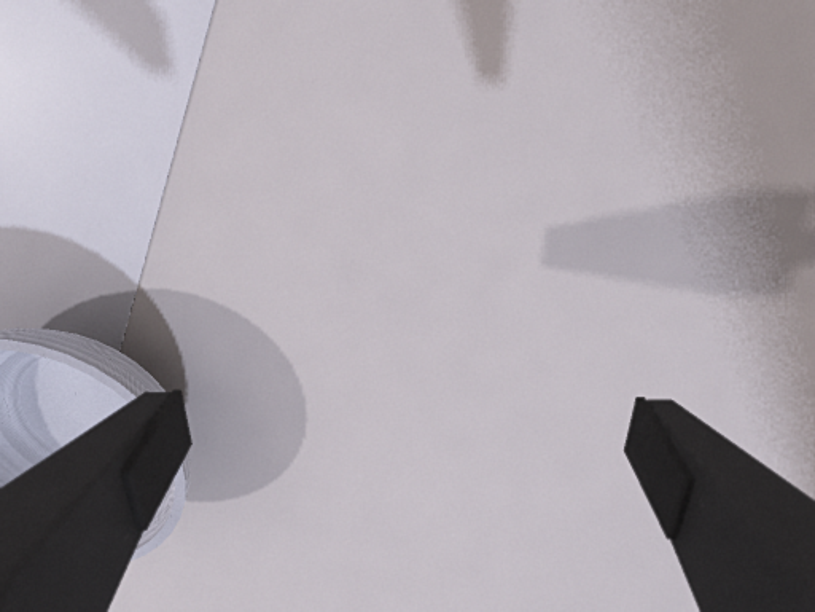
> Distance and direction, both horizontal and vertical, from the gripper's aim to the surface at column 774, row 15?
right by 0.083 metres, up by 0.059 metres
> sideways offset the surface at column 723, row 360 vs gripper
right by 0.093 metres
> Is the surface at column 284, row 176 at a distance of less than 0.04 metres from the tips of the gripper fingers? Reply YES or NO.
NO
> What is the remaining forward travel for the fingers to reach the surface at column 774, row 15?
0.073 metres
> How far forward must the end effector still travel before its fingertips come level with the surface at column 723, row 360?
0.072 metres
